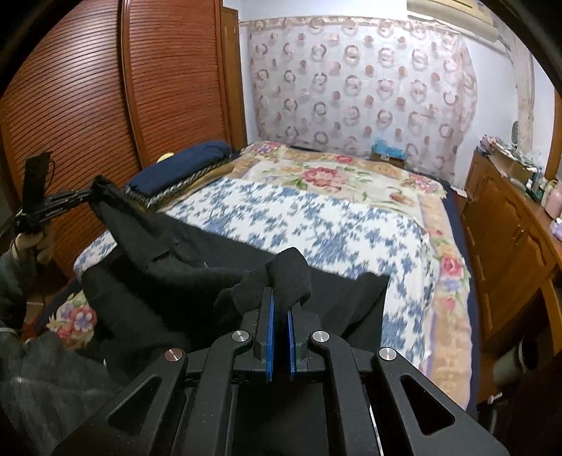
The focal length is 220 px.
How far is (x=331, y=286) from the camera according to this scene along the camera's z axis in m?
0.255

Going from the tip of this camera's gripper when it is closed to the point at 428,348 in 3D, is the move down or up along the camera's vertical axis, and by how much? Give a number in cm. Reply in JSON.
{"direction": "down", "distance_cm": 24.6}

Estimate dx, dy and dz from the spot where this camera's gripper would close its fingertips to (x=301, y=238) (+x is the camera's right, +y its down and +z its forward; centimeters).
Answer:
(3.1, -3.9, 19.8)

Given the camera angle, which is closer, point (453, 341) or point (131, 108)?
point (453, 341)

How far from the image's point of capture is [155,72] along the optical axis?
0.753 metres

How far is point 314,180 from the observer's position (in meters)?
1.105

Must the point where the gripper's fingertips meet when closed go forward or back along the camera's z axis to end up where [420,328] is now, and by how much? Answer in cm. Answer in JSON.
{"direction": "forward", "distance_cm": 7.2}

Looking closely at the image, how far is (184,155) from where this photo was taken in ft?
1.717

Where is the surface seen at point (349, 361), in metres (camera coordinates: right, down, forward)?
(0.024, 0.041, 0.064)

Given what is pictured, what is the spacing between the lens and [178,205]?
0.428 metres

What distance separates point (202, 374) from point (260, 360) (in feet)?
0.071

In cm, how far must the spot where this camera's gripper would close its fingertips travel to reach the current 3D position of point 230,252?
19.0

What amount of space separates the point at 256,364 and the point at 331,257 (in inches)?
9.58

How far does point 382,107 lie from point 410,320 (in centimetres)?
200.4

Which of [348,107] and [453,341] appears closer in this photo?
[453,341]

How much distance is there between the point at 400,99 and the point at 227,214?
194.4 cm

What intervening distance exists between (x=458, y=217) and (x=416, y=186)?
32.5cm

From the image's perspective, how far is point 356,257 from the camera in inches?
11.60

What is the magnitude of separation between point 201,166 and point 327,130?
1.796 m

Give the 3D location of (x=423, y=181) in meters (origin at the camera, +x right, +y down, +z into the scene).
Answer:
(0.921, -0.380, 1.153)

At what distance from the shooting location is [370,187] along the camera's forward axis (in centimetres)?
106.1

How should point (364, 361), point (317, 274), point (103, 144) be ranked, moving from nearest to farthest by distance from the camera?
1. point (364, 361)
2. point (317, 274)
3. point (103, 144)

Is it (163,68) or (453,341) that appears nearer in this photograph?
(453,341)

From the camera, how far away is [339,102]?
5.556 feet

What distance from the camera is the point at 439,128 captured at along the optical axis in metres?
1.332

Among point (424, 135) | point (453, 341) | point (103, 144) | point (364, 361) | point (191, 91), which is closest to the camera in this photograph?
point (364, 361)

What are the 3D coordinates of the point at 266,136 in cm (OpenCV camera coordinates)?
(-15.0, -116.1, 225.6)
